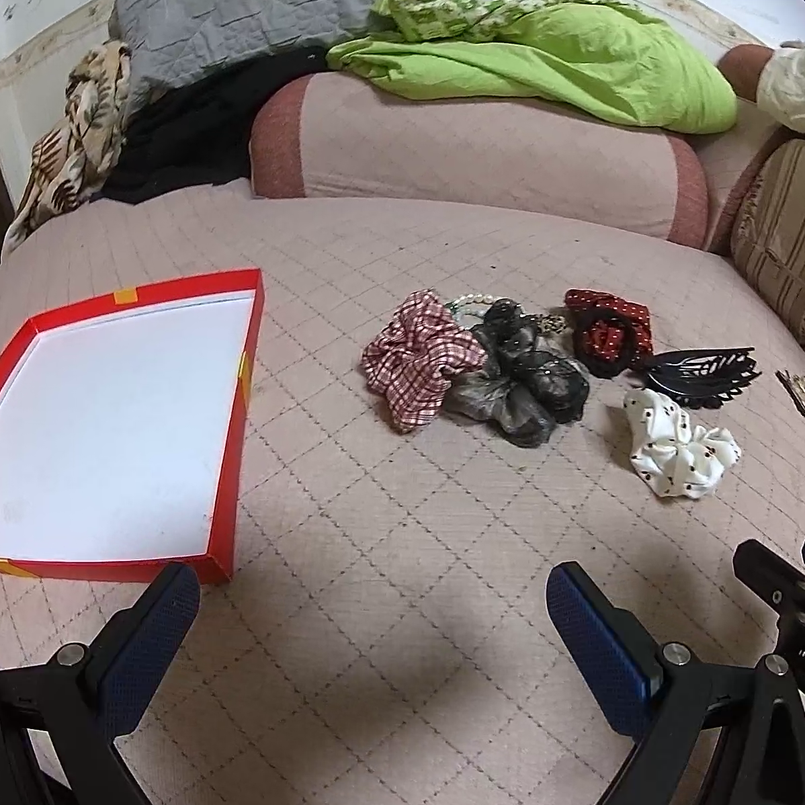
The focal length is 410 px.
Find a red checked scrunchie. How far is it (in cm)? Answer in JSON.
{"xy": [418, 366], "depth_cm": 21.0}
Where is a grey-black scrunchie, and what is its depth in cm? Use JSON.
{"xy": [525, 386], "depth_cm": 22.6}
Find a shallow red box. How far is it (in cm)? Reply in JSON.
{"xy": [236, 413], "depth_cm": 22.5}
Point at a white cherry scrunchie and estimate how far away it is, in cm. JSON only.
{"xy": [683, 453], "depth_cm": 19.5}
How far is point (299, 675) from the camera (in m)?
0.158
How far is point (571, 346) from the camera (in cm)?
30.3
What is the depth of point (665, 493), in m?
0.207
